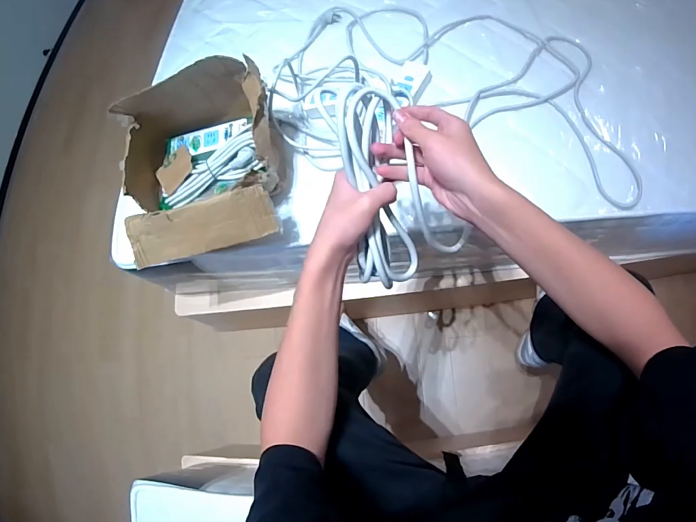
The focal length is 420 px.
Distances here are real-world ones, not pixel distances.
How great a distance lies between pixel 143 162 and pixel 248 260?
314 mm

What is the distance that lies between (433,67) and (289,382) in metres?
0.64

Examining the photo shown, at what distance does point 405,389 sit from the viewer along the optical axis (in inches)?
41.02

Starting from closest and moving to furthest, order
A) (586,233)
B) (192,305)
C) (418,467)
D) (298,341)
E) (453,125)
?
1. (453,125)
2. (298,341)
3. (418,467)
4. (586,233)
5. (192,305)

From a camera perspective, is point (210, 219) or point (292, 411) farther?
point (210, 219)

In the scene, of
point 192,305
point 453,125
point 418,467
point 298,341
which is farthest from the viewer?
point 192,305

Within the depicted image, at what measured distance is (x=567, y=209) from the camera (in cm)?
63.0

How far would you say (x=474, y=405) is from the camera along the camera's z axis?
3.215ft

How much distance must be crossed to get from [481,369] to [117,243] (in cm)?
91.8

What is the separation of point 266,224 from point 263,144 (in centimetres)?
12.6

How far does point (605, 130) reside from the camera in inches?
25.24

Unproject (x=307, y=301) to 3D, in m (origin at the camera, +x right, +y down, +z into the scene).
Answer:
(-0.040, 0.039, 0.408)

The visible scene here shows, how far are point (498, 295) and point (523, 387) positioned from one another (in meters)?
0.25

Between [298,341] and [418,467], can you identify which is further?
[418,467]

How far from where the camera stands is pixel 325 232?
408 millimetres

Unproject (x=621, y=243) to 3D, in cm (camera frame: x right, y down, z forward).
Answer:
(46.5, -2.9, 60.5)

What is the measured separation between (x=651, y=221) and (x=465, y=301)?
22.27 inches

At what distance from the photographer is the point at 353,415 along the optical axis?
19.11 inches

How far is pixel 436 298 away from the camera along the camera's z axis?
108.0 cm

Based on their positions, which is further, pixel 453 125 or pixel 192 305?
pixel 192 305

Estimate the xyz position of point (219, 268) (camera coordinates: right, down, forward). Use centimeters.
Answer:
(-24.1, 1.5, 76.0)

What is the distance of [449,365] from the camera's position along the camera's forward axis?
1043 mm

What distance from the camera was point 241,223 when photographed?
624 mm
